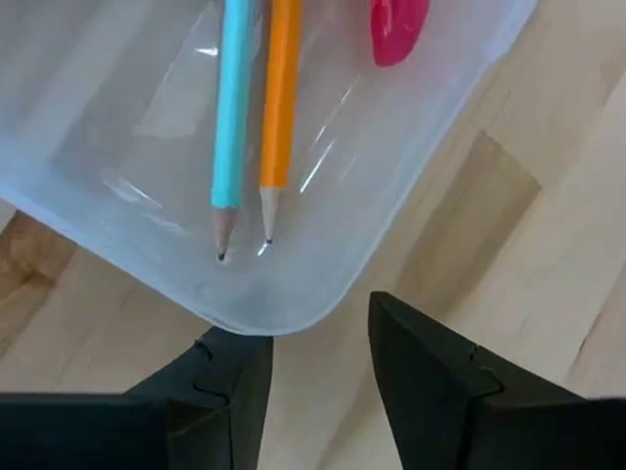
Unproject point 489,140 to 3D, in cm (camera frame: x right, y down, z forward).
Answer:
(5.7, -3.0, 13.9)

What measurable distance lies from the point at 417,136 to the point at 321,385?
0.264 ft

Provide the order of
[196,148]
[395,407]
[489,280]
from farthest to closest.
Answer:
[489,280]
[196,148]
[395,407]

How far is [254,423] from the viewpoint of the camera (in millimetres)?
75

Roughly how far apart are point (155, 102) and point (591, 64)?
0.147m

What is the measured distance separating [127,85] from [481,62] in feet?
0.346

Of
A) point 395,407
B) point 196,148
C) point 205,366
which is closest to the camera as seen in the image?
point 205,366

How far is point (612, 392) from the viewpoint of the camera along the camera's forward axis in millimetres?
169

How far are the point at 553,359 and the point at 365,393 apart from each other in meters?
0.075

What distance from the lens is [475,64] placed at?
0.134 meters

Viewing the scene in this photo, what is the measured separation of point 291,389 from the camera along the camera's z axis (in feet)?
0.403

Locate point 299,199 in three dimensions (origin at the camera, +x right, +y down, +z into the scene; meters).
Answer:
(-0.004, -0.010, 0.120)

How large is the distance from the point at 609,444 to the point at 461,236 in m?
0.102

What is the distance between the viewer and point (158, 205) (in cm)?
10.6

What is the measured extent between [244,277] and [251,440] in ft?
0.167

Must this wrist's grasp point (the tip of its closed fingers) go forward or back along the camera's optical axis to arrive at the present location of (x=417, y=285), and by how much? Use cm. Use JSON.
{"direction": "forward", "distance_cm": 2.4}

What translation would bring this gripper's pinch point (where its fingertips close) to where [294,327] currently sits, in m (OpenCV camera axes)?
(-0.010, 0.006, 0.011)

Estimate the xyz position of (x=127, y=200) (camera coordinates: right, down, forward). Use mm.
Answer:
(-47, -9, 103)

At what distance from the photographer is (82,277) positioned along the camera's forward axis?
0.101 meters

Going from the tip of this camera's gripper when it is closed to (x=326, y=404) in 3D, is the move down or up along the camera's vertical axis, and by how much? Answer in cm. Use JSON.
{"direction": "down", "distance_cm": 3.1}

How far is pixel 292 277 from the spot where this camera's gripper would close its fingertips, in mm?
17

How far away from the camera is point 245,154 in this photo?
0.114 meters

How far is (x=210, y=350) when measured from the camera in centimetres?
7.1

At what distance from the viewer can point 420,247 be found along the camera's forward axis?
0.133 metres

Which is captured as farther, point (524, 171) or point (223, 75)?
point (524, 171)

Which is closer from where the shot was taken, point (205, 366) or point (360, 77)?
point (205, 366)

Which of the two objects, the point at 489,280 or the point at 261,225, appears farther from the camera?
the point at 489,280
